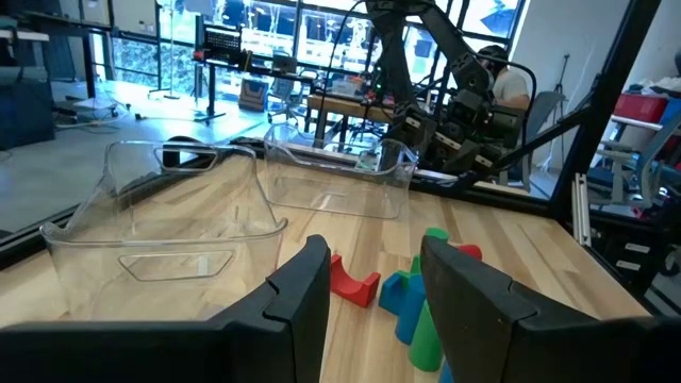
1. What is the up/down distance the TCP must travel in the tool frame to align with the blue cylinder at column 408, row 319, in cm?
16.7 cm down.
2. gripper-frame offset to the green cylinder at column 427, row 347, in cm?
6.0 cm right, 16.7 cm down, 13.5 cm forward.
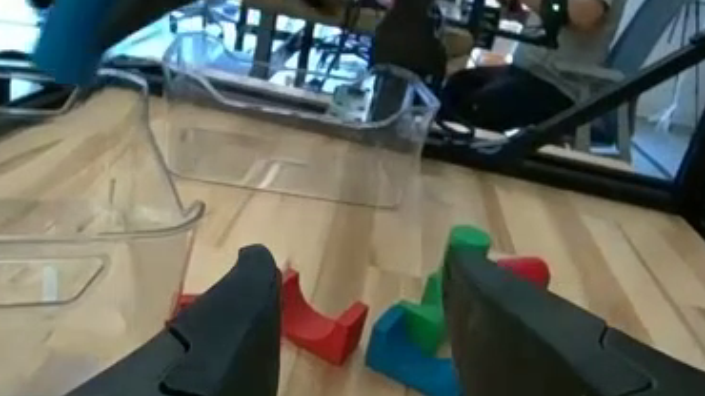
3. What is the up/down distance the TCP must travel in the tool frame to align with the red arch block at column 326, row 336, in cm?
14.1 cm down.
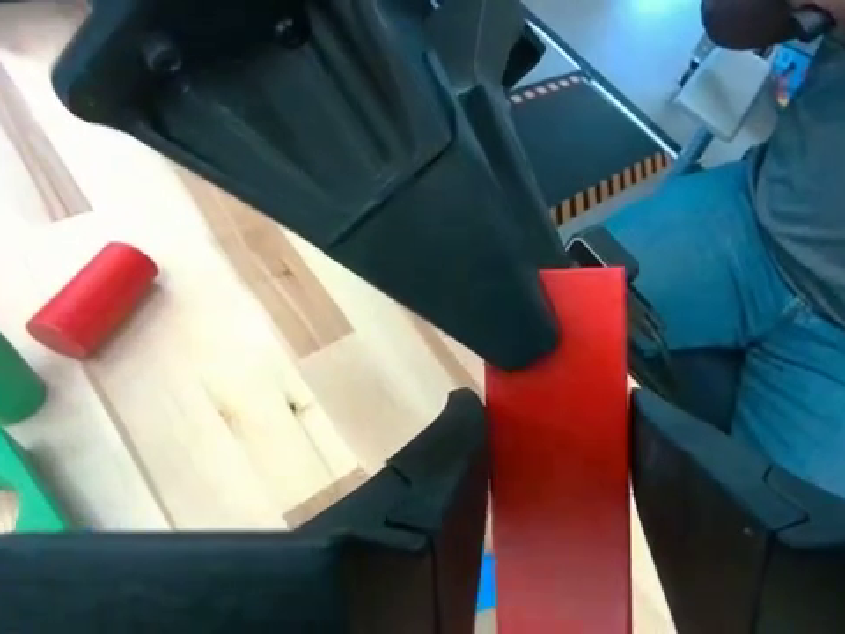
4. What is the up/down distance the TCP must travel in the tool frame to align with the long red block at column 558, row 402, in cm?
0.9 cm up.
